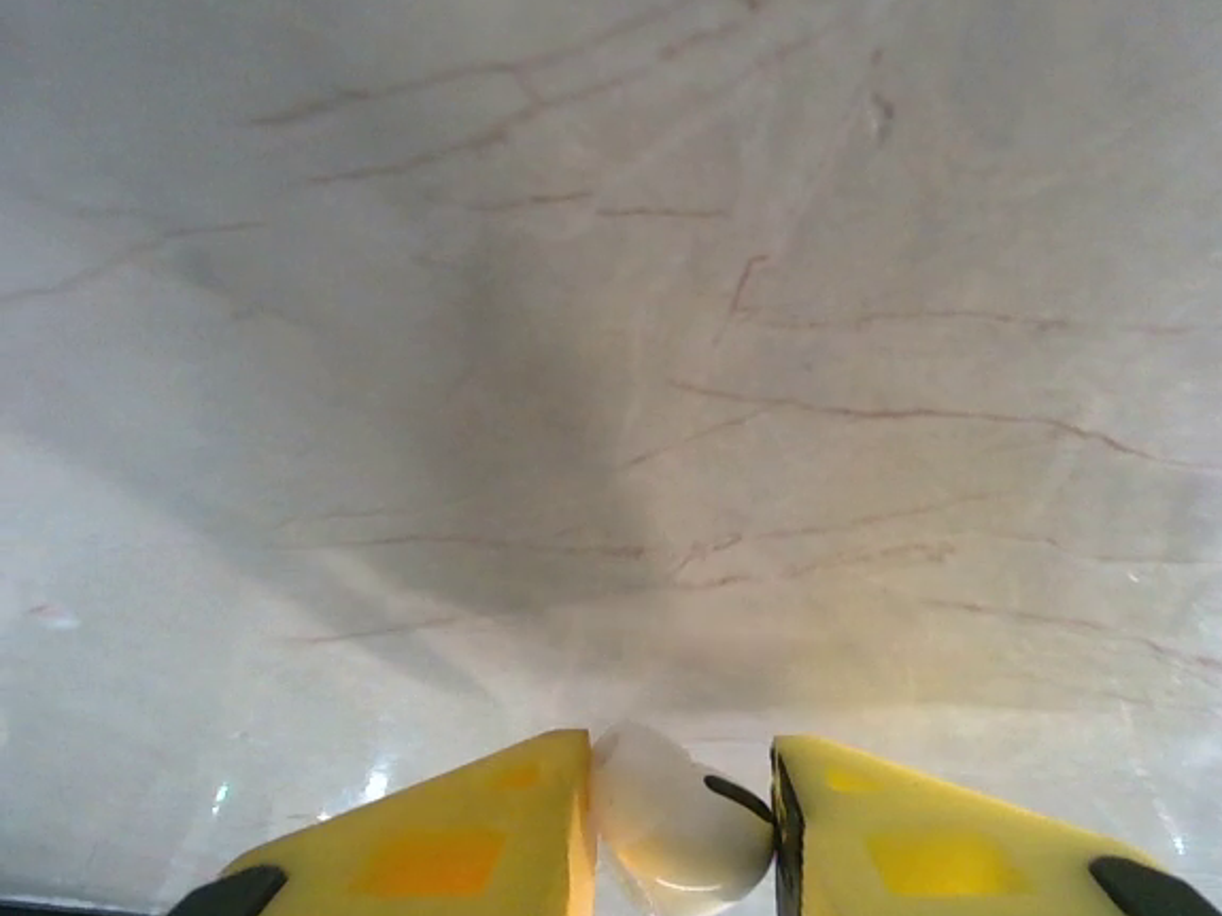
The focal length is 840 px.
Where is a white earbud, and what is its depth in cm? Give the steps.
Location: (681, 825)
Edge pixels: (629, 885), (707, 768)
Size in pixels = √((707 − 629)² + (885 − 768)²) = 141 px
Real size ≈ 1.4 cm
Distance = focal length × real size ÷ size in pixels = 840 × 1.4 ÷ 141 = 8.3 cm
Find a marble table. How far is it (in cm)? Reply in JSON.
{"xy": [851, 268], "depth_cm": 5.2}
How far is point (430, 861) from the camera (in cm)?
6.9
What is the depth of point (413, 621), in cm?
9.4
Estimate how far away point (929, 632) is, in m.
0.081
